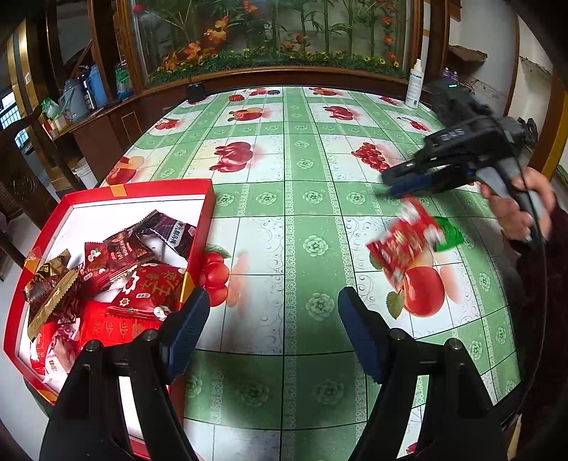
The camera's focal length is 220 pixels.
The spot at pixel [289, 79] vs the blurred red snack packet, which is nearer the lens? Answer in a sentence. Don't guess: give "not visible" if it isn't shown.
That would be the blurred red snack packet.
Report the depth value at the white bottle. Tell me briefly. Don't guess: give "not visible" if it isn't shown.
Maybe 44.7 cm.
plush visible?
No.
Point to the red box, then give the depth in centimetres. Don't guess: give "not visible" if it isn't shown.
[202, 227], 19.4 cm
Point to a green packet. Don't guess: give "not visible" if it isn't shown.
[449, 233]
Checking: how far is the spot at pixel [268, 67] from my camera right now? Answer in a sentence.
I'd say 99.3 cm.
